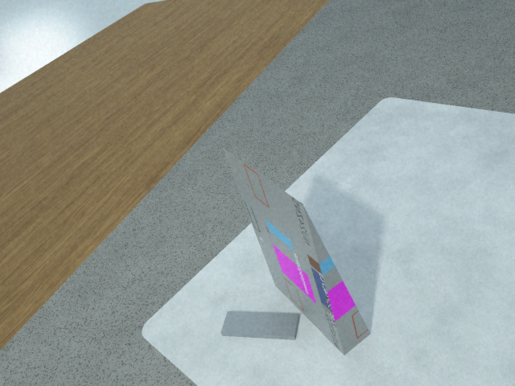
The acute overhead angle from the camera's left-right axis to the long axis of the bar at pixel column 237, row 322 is 14°.
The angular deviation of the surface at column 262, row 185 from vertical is 0°.
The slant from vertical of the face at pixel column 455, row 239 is 90°.
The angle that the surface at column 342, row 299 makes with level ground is 90°.
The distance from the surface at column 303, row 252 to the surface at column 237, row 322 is 0.15 meters.
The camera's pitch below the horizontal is 36°.
